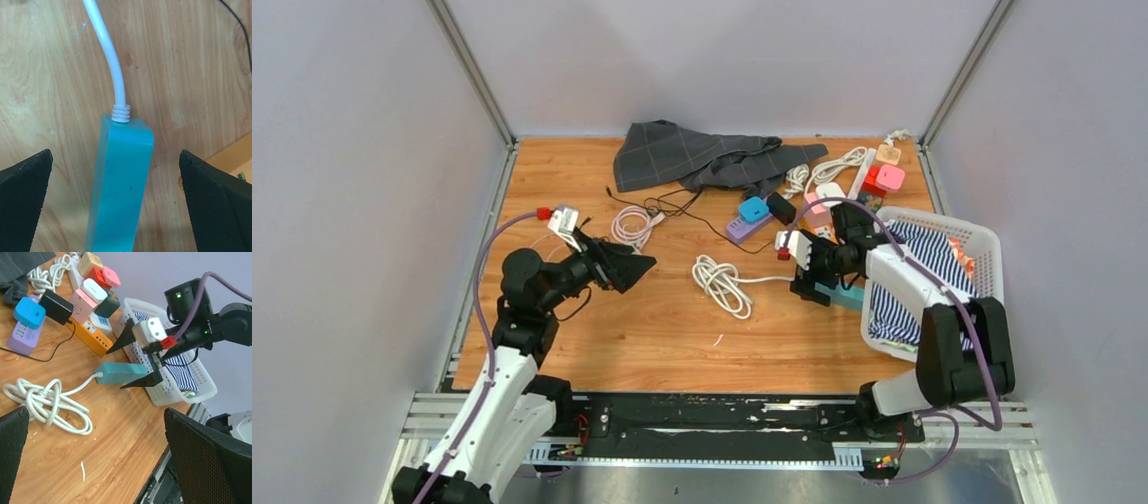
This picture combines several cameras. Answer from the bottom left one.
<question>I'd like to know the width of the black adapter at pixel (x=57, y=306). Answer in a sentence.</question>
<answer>I'd say 51 millimeters.</answer>
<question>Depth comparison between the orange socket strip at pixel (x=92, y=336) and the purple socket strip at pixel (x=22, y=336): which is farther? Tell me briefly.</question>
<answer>The orange socket strip, by depth.</answer>
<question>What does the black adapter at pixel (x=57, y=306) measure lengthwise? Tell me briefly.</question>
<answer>About 71 millimeters.</answer>
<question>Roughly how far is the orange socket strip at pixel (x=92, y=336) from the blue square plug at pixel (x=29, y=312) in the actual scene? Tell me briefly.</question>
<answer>Around 178 millimeters, point to point.</answer>
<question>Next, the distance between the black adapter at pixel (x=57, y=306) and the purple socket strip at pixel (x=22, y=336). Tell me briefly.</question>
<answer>Around 110 millimeters.</answer>
